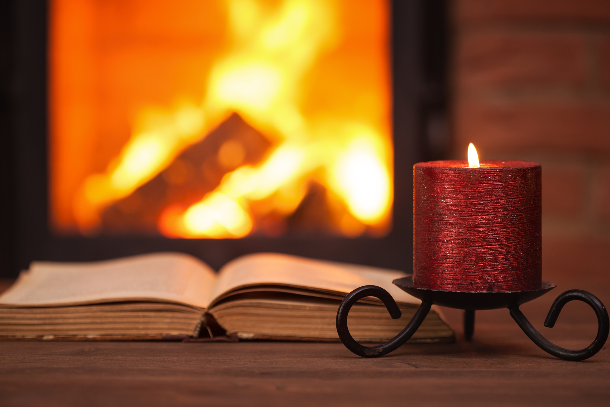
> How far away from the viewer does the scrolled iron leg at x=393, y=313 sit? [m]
0.516 m
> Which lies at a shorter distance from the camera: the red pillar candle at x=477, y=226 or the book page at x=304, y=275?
the red pillar candle
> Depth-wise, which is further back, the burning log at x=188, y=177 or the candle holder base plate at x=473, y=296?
the burning log
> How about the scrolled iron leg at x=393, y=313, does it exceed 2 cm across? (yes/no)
yes
